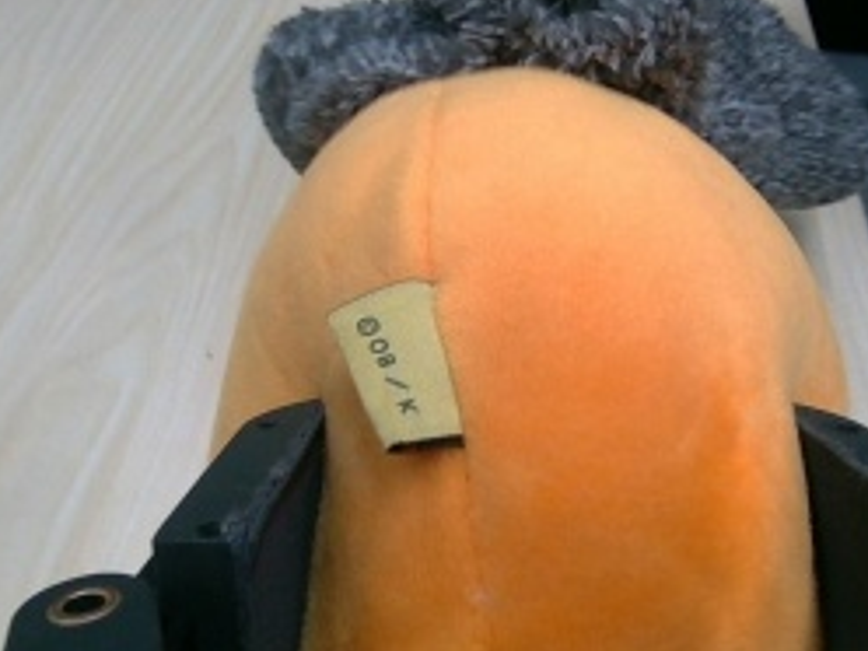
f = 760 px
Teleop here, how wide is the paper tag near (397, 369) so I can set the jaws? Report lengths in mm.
10mm
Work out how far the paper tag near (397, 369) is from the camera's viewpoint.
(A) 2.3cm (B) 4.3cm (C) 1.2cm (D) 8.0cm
D
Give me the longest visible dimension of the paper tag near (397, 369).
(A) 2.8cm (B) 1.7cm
B
